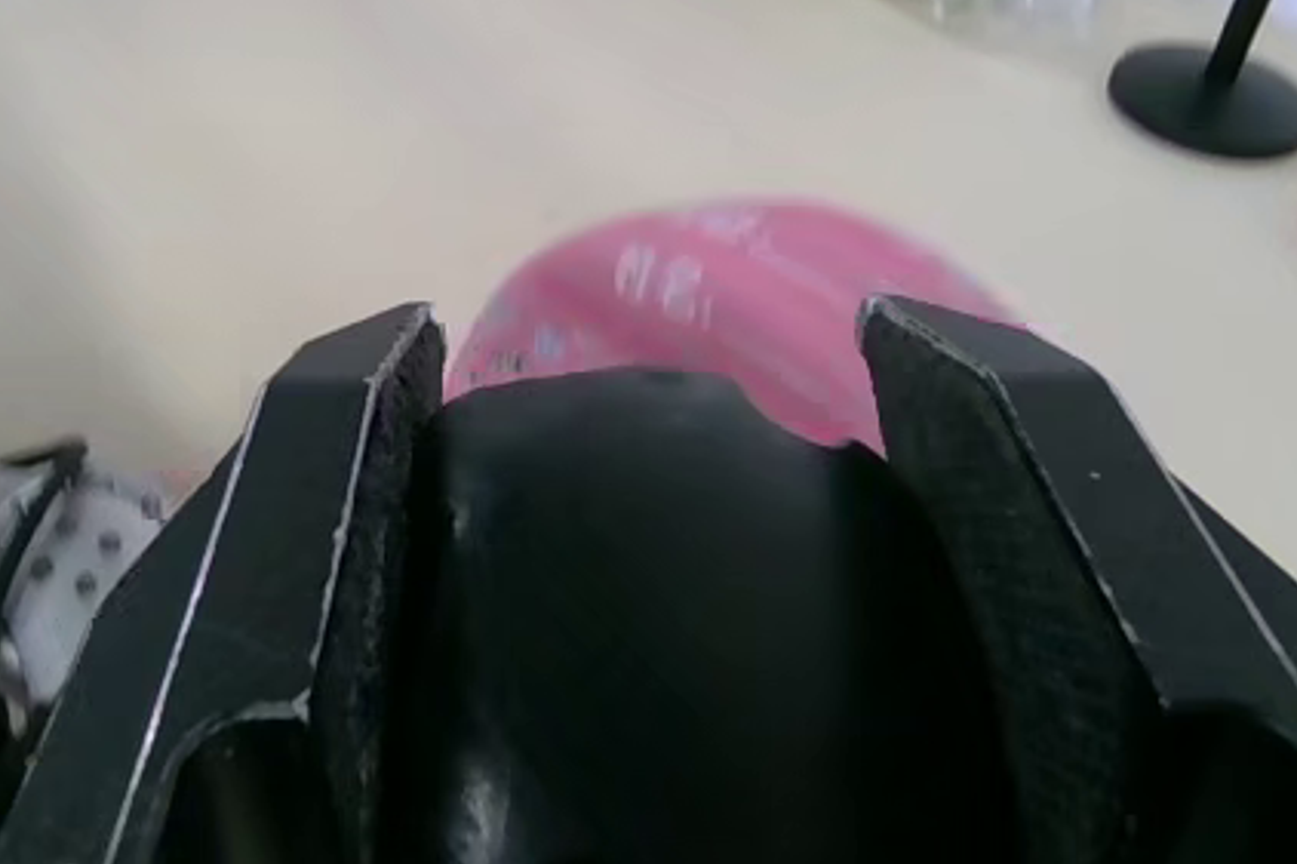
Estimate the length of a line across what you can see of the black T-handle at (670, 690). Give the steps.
True size ≈ 3.4 cm
Edges: (401, 690), (988, 690)
Size in pixels = 988 - 401 = 587 px
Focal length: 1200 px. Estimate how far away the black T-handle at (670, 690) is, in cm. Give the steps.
Distance from the camera = focal length * true size / size in pixels = 1200 * 3.4 / 587 = 7.0 cm
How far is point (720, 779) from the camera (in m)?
0.064
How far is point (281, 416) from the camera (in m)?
0.074
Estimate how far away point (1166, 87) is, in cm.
63.4
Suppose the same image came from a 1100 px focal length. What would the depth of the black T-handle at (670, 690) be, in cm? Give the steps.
Distance from the camera = focal length * true size / size in pixels = 1100 * 3.4 / 587 = 6.4 cm
